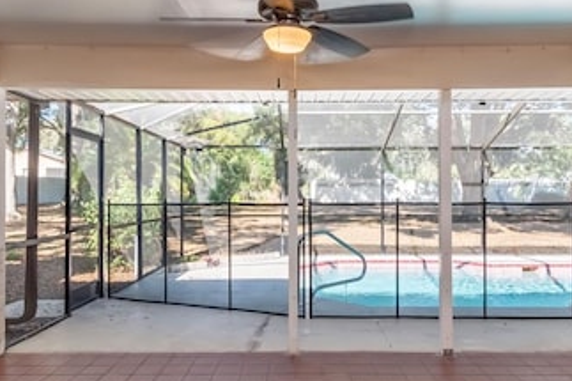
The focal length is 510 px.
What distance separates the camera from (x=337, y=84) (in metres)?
4.23

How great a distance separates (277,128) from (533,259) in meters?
4.23

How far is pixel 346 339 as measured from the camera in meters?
4.68

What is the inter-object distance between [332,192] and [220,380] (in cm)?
385

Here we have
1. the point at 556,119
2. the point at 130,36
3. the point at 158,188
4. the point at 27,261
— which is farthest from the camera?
the point at 158,188

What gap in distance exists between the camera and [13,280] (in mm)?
5057

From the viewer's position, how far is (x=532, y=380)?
364 centimetres

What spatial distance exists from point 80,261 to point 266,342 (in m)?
2.70

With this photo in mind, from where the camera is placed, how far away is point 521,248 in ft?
22.5

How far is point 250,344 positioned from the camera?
4.54 metres

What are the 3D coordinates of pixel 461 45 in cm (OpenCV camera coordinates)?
(144, -119, 418)

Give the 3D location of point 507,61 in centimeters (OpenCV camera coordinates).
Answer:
(182, -106, 418)

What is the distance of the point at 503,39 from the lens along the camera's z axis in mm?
4012

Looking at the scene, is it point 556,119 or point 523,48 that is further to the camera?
point 556,119

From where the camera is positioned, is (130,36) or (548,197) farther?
(548,197)

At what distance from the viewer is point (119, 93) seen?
198 inches

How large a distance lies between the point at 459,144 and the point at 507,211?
3.68 ft

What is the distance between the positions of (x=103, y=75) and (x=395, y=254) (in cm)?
392

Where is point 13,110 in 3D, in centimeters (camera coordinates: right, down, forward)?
(-269, -79, 513)

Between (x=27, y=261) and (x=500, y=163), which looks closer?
(x=27, y=261)

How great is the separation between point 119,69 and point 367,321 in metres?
3.42

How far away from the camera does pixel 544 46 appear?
4138 mm

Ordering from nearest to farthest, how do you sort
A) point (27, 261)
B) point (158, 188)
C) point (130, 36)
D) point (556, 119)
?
point (130, 36) < point (27, 261) < point (556, 119) < point (158, 188)
